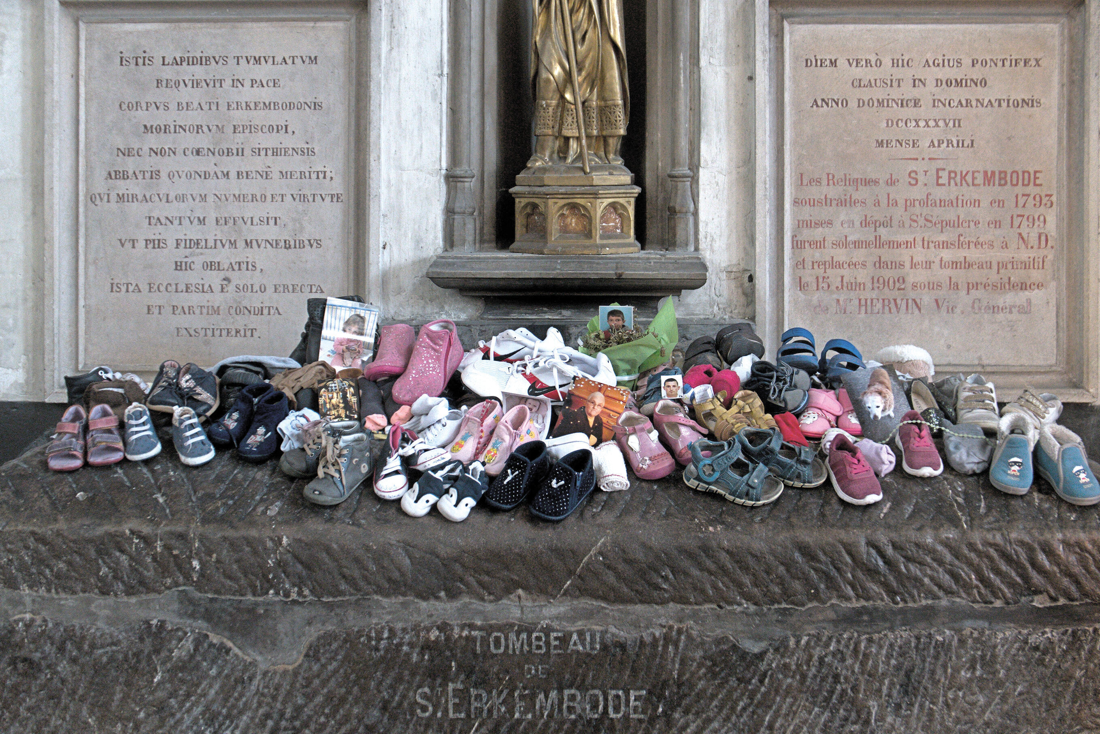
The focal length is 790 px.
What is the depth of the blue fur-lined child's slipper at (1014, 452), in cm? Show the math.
Edges: (1024, 412), (1007, 493)
True size across the line of sight ≈ 22.0 cm
Size in pixels = √((1024 − 1007)² + (493 − 412)²) = 83 px
Distance = focal length × true size / size in pixels = 790 × 22.0 / 83 = 209.4 cm
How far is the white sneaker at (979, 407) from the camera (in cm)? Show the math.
Edges: (977, 373), (977, 425)
True size across the line of sight ≈ 15.4 cm
Size in pixels = 425 − 373 = 52 px
Distance = focal length × true size / size in pixels = 790 × 15.4 / 52 = 234.0 cm
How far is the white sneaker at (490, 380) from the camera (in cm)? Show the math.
Edges: (463, 369), (505, 386)
True size across the line of sight ≈ 14.7 cm
Size in pixels = √((505 − 463)² + (386 − 369)²) = 45 px
Distance = focal length × true size / size in pixels = 790 × 14.7 / 45 = 258.1 cm
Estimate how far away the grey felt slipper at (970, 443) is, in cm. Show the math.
Edges: (967, 423), (967, 474)
True size across the line of sight ≈ 14.3 cm
Size in pixels = 474 − 423 = 51 px
Distance = focal length × true size / size in pixels = 790 × 14.3 / 51 = 221.5 cm
